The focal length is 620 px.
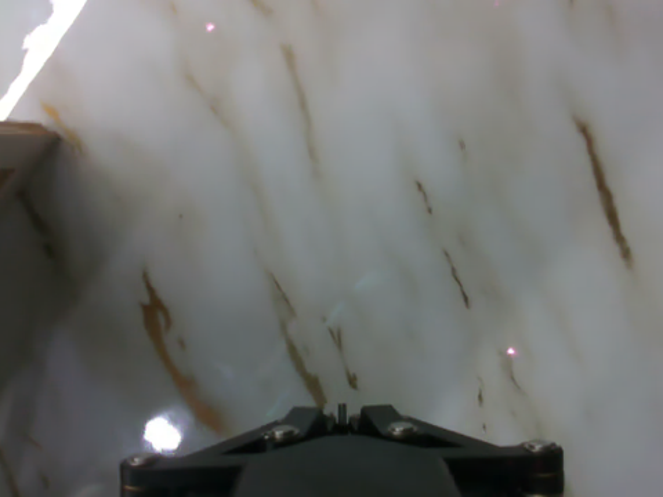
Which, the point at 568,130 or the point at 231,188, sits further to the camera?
the point at 231,188

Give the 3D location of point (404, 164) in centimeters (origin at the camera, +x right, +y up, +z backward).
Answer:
(4.3, 5.0, -36.9)

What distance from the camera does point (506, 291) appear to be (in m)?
0.363

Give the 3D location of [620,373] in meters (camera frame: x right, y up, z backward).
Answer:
(0.166, -0.072, -0.355)

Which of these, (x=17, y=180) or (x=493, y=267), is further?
(x=17, y=180)

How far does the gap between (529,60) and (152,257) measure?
0.256 m

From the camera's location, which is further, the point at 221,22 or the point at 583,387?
the point at 221,22

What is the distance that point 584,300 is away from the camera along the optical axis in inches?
14.03

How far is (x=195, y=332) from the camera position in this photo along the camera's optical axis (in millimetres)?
393

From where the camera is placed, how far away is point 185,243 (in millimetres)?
391

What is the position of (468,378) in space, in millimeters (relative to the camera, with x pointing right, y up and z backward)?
(82, -77, -368)

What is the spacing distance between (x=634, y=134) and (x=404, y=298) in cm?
16.1

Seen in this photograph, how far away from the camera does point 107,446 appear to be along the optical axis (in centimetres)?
40.5

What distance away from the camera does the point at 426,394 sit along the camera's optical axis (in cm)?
37.3

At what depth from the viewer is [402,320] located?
373mm

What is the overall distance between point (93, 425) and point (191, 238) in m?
0.136

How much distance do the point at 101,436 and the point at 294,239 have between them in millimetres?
178

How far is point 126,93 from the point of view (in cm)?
39.3

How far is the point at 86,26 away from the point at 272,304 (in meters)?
0.208

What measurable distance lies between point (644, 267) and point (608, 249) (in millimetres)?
22

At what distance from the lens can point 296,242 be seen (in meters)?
0.381
